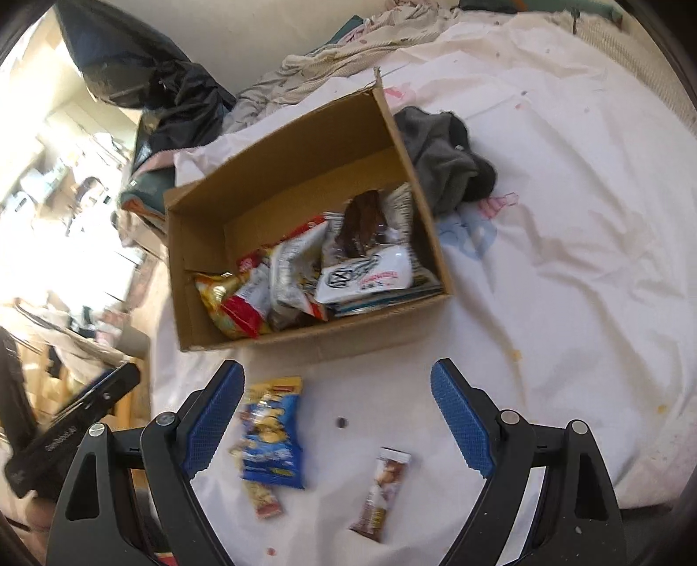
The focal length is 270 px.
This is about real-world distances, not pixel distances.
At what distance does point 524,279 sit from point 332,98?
66.9cm

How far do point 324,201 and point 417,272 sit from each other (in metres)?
0.151

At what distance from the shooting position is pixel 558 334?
178 millimetres

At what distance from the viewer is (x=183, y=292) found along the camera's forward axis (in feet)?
0.920

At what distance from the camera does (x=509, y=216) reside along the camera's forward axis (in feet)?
0.803

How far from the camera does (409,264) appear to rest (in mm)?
187

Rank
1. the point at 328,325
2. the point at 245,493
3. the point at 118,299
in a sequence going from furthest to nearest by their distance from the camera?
the point at 118,299 → the point at 245,493 → the point at 328,325

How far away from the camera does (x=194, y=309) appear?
29.0 centimetres

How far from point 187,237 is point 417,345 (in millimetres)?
303

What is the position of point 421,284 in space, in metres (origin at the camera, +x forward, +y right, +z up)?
(0.222, 0.061, -0.001)

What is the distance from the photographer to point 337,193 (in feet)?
0.994

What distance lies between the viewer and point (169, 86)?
2.126 ft

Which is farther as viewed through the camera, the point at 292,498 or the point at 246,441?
the point at 246,441

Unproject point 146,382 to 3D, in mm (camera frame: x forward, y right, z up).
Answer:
(1250, -1237, -610)

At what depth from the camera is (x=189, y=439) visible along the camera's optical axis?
0.060 meters

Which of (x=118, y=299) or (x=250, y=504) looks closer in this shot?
(x=250, y=504)

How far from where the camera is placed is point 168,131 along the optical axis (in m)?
0.586

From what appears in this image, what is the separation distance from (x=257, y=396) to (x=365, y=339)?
0.430ft

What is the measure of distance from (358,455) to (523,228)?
271 millimetres

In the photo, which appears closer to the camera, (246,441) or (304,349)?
(246,441)

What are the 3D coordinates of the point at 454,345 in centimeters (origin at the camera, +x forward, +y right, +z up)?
(22.5, 9.5, -5.5)

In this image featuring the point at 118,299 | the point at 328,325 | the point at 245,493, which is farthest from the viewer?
the point at 118,299

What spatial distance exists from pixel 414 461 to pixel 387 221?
207mm
